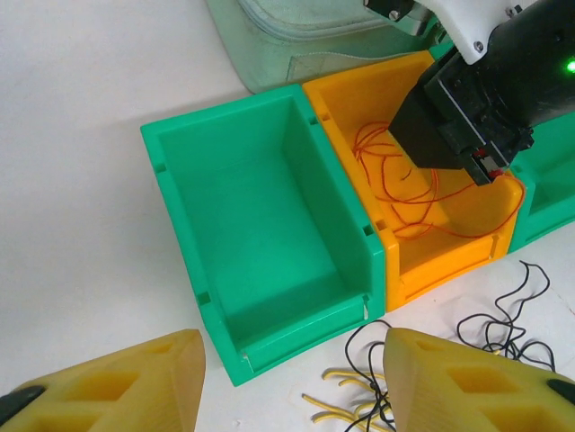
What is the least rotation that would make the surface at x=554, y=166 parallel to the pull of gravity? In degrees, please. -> 4
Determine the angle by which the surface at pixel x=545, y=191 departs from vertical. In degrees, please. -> 34
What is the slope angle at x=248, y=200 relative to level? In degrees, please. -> 1
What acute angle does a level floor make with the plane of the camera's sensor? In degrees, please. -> 21
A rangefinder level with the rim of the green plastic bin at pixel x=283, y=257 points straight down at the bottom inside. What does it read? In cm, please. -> 7.5
